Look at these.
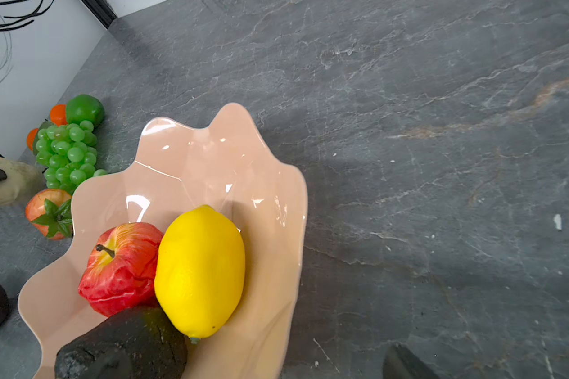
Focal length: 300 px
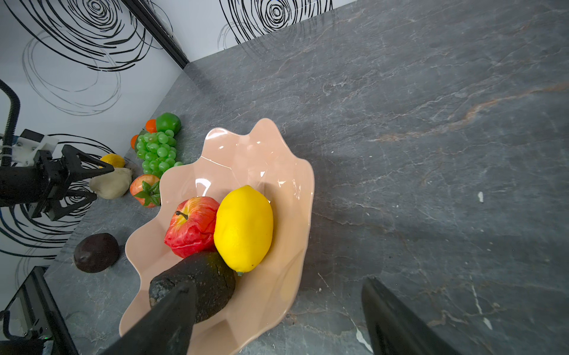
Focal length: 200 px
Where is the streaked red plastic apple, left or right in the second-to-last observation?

left

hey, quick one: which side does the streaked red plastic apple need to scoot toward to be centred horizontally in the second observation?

right

